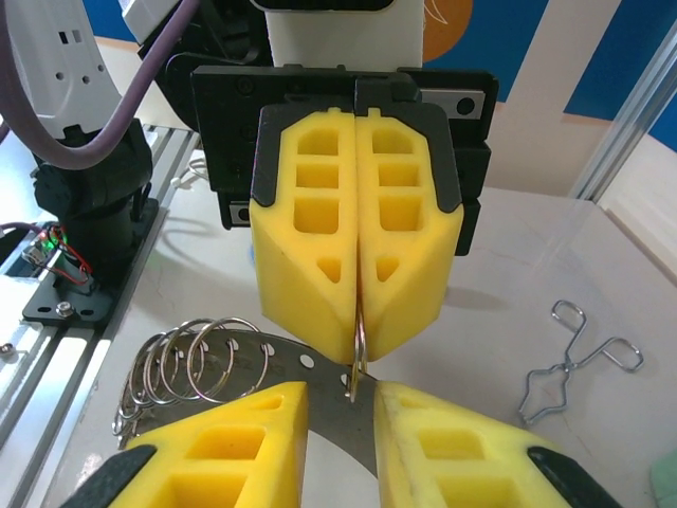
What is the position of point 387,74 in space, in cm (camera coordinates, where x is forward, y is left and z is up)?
(13.1, -1.6, 5.7)

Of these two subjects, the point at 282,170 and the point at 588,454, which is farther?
the point at 588,454

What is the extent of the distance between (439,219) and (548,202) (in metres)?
0.716

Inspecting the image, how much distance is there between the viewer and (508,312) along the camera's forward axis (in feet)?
1.566

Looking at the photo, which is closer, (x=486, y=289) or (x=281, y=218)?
(x=281, y=218)

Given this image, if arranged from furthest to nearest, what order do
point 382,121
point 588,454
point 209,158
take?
point 588,454 > point 209,158 > point 382,121

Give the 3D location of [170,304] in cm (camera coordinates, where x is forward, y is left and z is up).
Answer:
(40.0, 16.0, -4.8)

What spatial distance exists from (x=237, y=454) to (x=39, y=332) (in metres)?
0.368

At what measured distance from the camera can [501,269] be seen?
1.774ft

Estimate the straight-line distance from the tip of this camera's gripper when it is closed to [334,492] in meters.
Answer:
0.246

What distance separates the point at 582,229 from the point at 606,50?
10.94 inches

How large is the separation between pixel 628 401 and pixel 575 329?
89 mm

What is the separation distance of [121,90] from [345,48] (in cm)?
61.2

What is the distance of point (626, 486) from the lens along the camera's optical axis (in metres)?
0.341

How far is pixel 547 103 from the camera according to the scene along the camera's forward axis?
0.688 m

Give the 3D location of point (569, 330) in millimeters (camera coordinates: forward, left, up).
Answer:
(474, -268, -88)

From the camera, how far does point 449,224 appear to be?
0.095m

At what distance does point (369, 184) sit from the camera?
0.329 ft

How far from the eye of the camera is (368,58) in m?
0.140

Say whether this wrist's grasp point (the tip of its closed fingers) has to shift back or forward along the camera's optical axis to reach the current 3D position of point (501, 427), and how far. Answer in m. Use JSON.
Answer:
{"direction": "back", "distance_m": 0.024}

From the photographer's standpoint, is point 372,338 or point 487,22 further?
point 487,22

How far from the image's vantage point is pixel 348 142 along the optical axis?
10.8 cm

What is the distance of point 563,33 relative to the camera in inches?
24.25

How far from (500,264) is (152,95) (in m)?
0.569

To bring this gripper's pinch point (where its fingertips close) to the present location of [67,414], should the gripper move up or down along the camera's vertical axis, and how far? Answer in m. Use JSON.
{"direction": "down", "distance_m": 0.086}

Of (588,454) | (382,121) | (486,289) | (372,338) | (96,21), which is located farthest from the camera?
(96,21)

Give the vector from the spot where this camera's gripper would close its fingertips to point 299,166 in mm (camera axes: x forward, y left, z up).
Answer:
(9, 10, 55)
